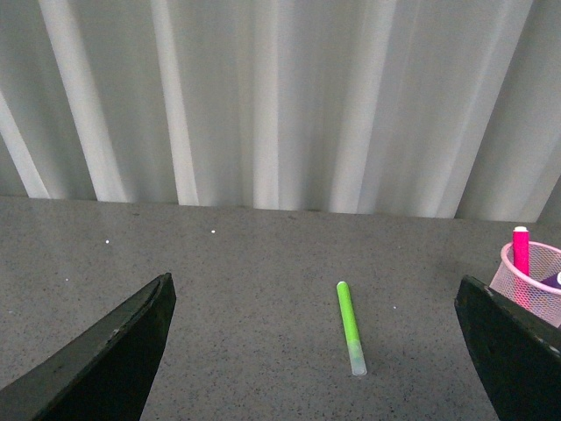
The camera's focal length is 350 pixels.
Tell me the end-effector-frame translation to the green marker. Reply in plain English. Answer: Roughly 7.4 centimeters to the right, 25.0 centimeters down and 21.8 centimeters forward.
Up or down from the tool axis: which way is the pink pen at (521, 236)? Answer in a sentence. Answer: In the gripper's own frame, pointing straight at the pink pen at (521, 236) requires the gripper to move down.
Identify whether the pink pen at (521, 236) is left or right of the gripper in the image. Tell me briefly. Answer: Going by the photo, right.
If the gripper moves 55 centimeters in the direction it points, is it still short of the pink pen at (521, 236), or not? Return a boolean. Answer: false
